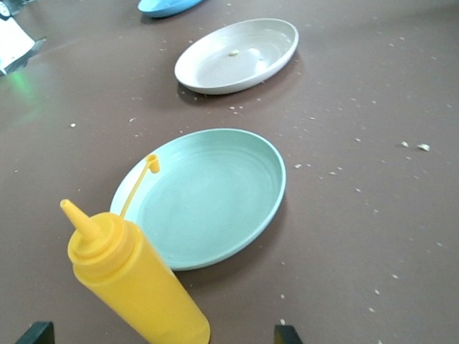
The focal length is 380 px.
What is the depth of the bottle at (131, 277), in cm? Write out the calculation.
True size ≈ 4.5 cm
Edges: (107, 305), (155, 251)
Apparent size = √((155 - 107)² + (305 - 251)²) = 72 px
Distance from the camera = focal length × true size / apparent size = 380 × 4.5 / 72 = 23.8 cm
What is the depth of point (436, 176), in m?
0.345
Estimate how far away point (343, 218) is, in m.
0.348
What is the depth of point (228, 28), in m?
0.644
